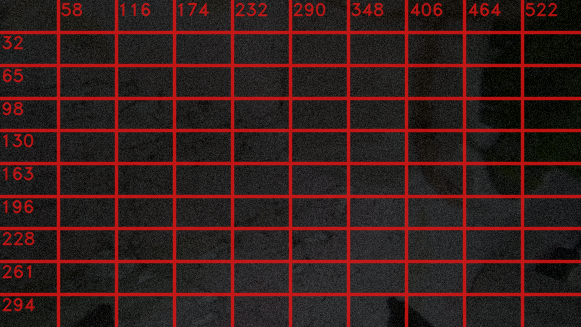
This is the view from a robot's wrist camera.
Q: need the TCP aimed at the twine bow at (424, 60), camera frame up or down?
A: up
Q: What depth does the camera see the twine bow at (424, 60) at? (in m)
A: roughly 0.081 m
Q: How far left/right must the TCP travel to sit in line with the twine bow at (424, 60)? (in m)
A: 0.049 m right
